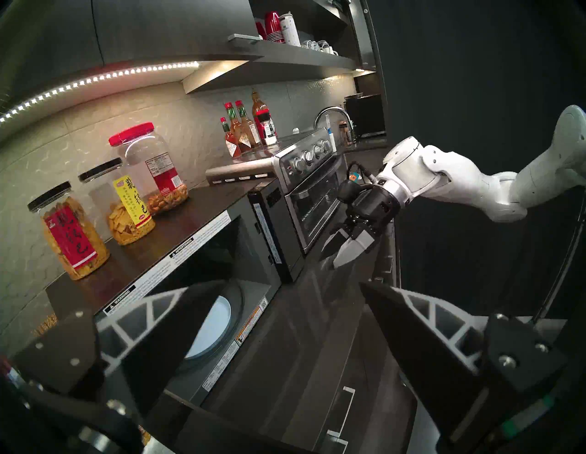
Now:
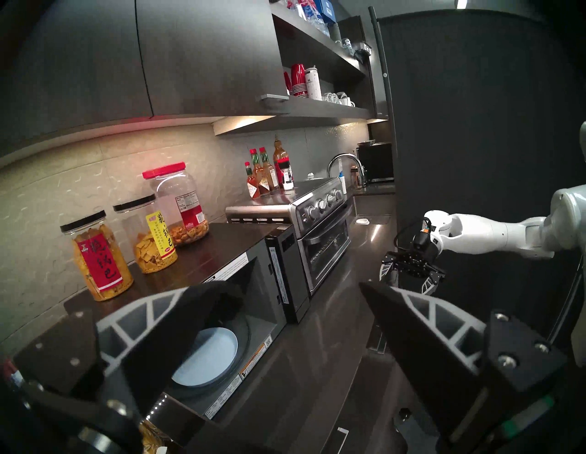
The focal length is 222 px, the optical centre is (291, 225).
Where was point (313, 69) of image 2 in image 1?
[288, 15]
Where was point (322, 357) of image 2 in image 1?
[320, 315]
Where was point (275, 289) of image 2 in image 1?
[265, 249]
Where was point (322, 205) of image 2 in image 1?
[309, 157]
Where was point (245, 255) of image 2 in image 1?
[226, 213]
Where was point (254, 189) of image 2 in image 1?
[233, 146]
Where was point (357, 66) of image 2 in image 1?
[337, 14]
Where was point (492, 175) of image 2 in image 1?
[487, 115]
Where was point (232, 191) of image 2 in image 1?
[211, 153]
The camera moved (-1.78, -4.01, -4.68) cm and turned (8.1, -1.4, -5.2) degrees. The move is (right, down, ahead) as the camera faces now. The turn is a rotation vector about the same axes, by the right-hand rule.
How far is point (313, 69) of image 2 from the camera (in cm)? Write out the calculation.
Same point in image 1: (288, 15)
Lens distortion: too large to triangulate
Estimated depth ≈ 100.4 cm
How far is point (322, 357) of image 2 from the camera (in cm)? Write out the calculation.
Same point in image 1: (320, 315)
Lens distortion: too large to triangulate
Estimated depth ≈ 54.3 cm
